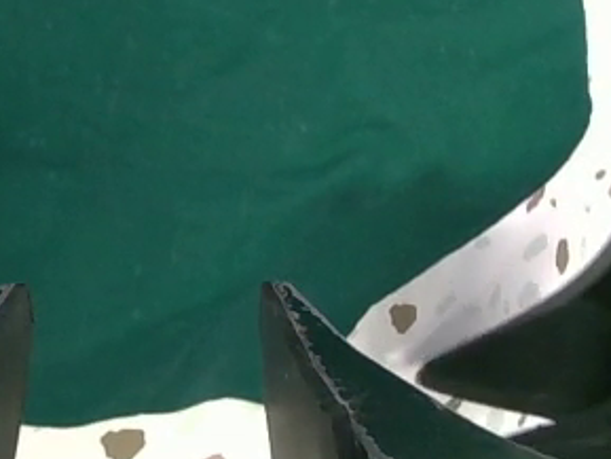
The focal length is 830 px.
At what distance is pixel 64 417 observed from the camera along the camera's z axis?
0.736ft

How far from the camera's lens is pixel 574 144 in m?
0.352

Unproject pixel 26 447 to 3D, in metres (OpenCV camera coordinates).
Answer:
(-0.098, 0.077, 0.286)

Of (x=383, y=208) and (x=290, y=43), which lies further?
(x=383, y=208)

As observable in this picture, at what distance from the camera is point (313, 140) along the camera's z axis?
0.875 ft

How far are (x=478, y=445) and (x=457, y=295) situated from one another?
35.7cm

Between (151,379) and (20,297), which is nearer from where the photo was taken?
(20,297)

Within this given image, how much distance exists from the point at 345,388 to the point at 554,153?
0.270m

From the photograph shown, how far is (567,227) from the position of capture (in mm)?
485

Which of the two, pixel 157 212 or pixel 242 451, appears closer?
pixel 157 212

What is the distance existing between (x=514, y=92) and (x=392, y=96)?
0.064 metres

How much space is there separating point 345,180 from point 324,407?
192 millimetres

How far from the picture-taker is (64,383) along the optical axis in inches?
8.71

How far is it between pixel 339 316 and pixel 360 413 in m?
0.218

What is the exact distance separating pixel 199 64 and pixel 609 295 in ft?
0.733

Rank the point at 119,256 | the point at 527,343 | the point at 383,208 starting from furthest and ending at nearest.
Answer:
the point at 527,343 > the point at 383,208 > the point at 119,256

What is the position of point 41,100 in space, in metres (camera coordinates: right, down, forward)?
(-0.069, -0.033, 0.206)

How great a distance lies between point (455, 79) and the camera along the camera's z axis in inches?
12.00

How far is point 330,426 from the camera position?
0.279 feet

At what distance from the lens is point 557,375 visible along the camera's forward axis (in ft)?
1.284

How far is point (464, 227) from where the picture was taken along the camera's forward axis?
0.334m

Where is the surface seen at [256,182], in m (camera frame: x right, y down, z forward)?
(-0.016, -0.015, 0.256)

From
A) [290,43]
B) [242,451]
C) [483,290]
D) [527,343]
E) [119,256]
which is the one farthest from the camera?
[483,290]
